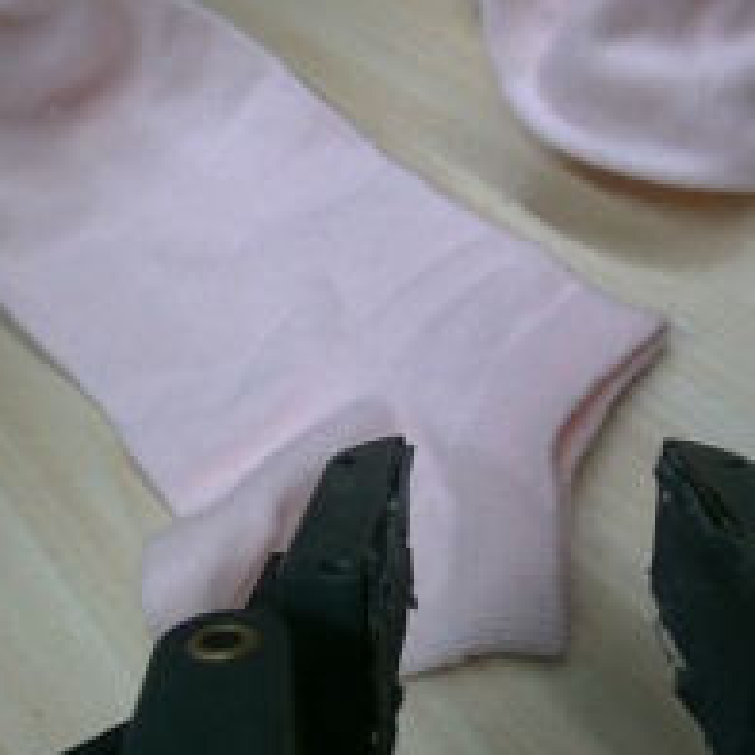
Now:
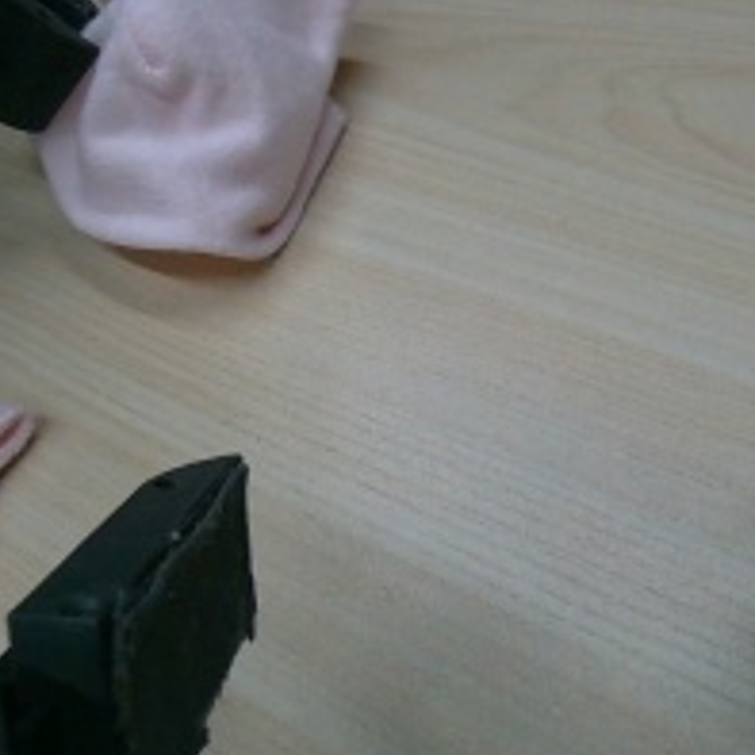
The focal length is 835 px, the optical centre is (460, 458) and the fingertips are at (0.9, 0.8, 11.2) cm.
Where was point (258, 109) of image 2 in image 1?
out of view
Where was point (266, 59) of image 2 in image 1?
out of view
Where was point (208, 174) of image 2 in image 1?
[741, 97]
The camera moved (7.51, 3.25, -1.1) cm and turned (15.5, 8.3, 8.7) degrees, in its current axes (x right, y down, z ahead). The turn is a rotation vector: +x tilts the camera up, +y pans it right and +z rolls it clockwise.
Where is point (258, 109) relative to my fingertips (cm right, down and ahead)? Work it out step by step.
Same point in image 1: out of view, so can't triangulate
Depth by eye ≈ 17.1 cm
Right of the camera = (x - centre x) * depth / focal length = (258 - 460) * 17.1 / 835 = -4.1 cm
Down from the camera = (y - centre y) * depth / focal length = (109 - 458) * 17.1 / 835 = -7.1 cm
From the fingertips = (right, down, depth) - fingertips = (-4.1, -7.1, 17.1) - (0.9, 0.8, 11.2) = (-5.0, -7.9, 5.9) cm
Between the fingers? no
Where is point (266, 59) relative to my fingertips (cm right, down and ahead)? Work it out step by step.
Same point in image 1: out of view, so can't triangulate
Depth by eye ≈ 17.3 cm
Right of the camera = (x - centre x) * depth / focal length = (266 - 460) * 17.3 / 835 = -4.0 cm
Down from the camera = (y - centre y) * depth / focal length = (59 - 458) * 17.3 / 835 = -8.3 cm
From the fingertips = (right, down, depth) - fingertips = (-4.0, -8.3, 17.3) - (0.9, 0.8, 11.2) = (-4.9, -9.1, 6.1) cm
Between the fingers? no
